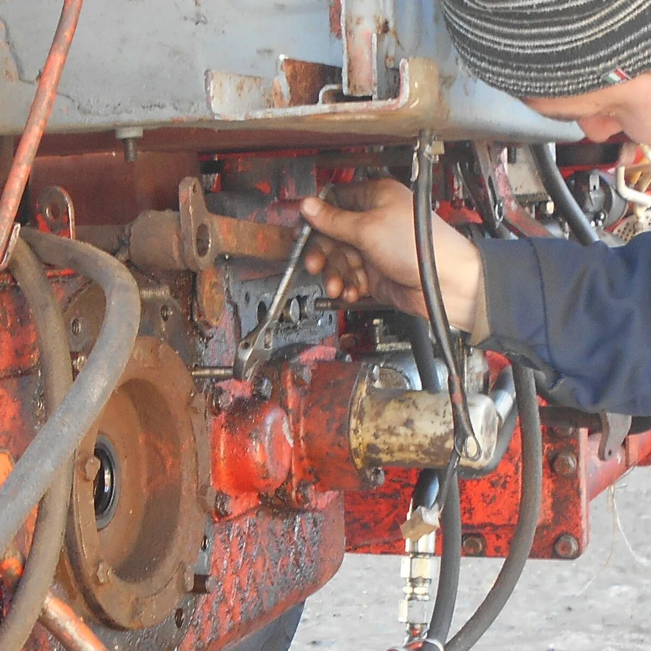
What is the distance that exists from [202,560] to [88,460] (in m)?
0.31

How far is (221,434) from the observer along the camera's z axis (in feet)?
5.08

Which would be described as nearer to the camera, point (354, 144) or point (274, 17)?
point (274, 17)

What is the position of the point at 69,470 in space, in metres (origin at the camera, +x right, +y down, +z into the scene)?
(-0.20, 0.11, 1.00)

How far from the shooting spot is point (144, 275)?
1397 mm

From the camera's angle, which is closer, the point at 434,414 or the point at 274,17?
the point at 274,17

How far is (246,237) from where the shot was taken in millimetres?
1443

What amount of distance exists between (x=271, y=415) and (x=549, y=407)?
0.65 meters

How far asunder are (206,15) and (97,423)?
411mm

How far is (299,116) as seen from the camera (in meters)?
1.15

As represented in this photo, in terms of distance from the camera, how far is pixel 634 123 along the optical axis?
124 cm

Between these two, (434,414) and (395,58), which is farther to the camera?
(434,414)

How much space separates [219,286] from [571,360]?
16.2 inches

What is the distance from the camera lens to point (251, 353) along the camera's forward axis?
4.87ft

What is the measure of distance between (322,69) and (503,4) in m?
0.23

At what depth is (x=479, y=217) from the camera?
6.15ft

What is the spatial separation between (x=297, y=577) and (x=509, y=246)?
2.01ft

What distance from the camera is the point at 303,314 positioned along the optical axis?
1.70m

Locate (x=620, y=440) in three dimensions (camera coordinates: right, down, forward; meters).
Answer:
(0.51, 0.20, 2.33)

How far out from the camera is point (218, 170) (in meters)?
1.67

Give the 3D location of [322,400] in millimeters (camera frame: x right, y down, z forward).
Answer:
(-4, 95, 1654)
